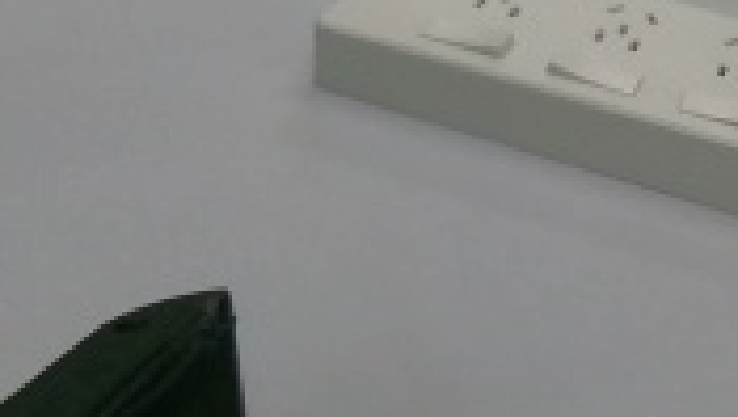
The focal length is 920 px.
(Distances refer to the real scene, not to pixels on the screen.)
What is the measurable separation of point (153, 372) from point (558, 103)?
8.75 inches

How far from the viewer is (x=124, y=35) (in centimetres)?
35.2

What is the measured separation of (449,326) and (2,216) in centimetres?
12.6

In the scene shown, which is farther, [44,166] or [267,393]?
[44,166]

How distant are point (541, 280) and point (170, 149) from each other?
0.122 metres

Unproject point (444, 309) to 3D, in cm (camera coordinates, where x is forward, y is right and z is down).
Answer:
(24.3, 2.1, 2.7)

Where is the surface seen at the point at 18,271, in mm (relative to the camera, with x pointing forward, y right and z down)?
(256, -87, 17)

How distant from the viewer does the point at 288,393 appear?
0.222 meters

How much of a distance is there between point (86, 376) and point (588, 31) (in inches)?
10.38

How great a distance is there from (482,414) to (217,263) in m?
0.086

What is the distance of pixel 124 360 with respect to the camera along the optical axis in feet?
0.267

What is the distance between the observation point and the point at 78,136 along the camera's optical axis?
303mm

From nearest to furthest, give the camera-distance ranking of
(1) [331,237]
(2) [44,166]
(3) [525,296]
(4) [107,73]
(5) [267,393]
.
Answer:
1. (5) [267,393]
2. (3) [525,296]
3. (1) [331,237]
4. (2) [44,166]
5. (4) [107,73]

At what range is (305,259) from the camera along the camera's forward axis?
0.850 feet

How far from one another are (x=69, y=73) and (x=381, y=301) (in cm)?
14.9

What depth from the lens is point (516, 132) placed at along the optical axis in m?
0.297

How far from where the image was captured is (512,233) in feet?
0.877

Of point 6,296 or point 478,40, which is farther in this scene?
point 478,40

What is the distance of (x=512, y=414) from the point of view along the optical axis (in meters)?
0.214

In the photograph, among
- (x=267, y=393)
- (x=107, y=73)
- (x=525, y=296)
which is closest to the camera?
(x=267, y=393)

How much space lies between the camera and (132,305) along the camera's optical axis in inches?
9.69

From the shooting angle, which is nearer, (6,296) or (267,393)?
(267,393)

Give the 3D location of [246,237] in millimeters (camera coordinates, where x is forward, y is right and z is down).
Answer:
(267, -32, 9)
